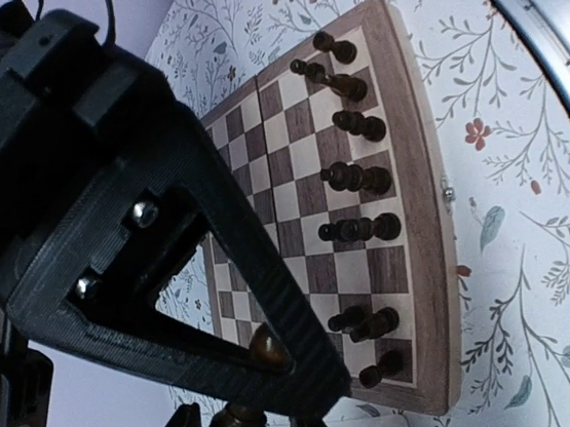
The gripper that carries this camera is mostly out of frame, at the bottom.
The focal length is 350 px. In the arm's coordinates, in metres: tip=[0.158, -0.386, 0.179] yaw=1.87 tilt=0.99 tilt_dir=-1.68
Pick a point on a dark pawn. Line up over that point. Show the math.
Dark pawn: pixel (389, 364)
Spot straight below the gripper: (245, 418)
Offset right in the image ≈ -0.036 m (measured parallel to the ground, though from here the point appears right of the landing spot)
Offset up in the image ≈ -0.042 m (measured parallel to the ground, though from here the point appears above the landing spot)
Image right, in the arm's axes = (cos(yaw), sin(yaw)) = (cos(1.87), sin(1.87)) = (-0.295, 0.956)
Image up, in the arm's axes = (-sin(yaw), cos(yaw)) = (-0.956, -0.295)
Move = offset right · image right + offset up · image up = -0.036 · (-0.295, 0.956) + (-0.042) · (-0.956, -0.295) = (0.051, -0.022) m
Target = tip + move = (0.158, -0.386) + (0.051, -0.022) = (0.209, -0.408) m
Length of the move = √(0.051² + (-0.022)²) = 0.056 m
Lined up before moving (within 0.02 m)? 0.056 ≥ 0.02, so no
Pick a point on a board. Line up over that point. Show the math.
Board: pixel (273, 132)
Spot straight below the gripper: (245, 418)
Offset right in the image ≈ -0.158 m (measured parallel to the ground, though from here the point appears right of the landing spot)
Offset up in the image ≈ 0.124 m
Image right, in the arm's axes = (cos(yaw), sin(yaw)) = (cos(1.87), sin(1.87)) = (-0.295, 0.956)
Image up, in the arm's axes = (-sin(yaw), cos(yaw)) = (-0.956, -0.295)
Move = offset right · image right + offset up · image up = -0.158 · (-0.295, 0.956) + 0.124 · (-0.956, -0.295) = (-0.072, -0.188) m
Target = tip + move = (0.158, -0.386) + (-0.072, -0.188) = (0.086, -0.574) m
Length of the move = √((-0.072)² + (-0.188)²) = 0.201 m
Lined up before moving (within 0.02 m)? 0.201 ≥ 0.02, so no
